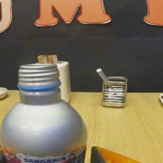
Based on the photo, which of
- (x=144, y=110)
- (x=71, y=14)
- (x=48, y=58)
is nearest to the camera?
(x=144, y=110)

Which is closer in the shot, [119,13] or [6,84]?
[119,13]

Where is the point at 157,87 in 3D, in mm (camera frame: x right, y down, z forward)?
(386, 31, 860)

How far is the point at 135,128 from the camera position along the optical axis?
1.375 ft

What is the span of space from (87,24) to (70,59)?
21.7cm

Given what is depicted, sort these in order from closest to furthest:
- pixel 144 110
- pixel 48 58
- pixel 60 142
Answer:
pixel 60 142 → pixel 144 110 → pixel 48 58

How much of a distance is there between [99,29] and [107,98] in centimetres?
43.0

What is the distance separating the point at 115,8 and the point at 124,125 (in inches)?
25.43

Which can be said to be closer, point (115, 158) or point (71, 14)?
point (115, 158)

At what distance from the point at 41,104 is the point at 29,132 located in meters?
0.025

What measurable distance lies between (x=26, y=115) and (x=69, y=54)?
79.1cm

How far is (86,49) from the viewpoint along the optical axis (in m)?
0.874

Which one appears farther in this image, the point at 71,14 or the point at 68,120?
the point at 71,14

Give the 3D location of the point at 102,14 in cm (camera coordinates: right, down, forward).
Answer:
(11.7, -36.9, 82.2)

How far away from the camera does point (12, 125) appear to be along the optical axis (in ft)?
0.389

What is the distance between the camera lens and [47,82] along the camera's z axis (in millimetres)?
125

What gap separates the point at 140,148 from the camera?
31.9 cm

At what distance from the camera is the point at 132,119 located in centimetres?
48.0

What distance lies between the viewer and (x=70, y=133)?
122 mm

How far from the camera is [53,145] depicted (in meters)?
0.114

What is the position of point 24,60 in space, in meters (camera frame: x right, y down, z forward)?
(-0.308, -0.130, 0.940)

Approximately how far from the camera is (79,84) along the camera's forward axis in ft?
3.013

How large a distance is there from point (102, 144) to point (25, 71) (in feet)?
0.932
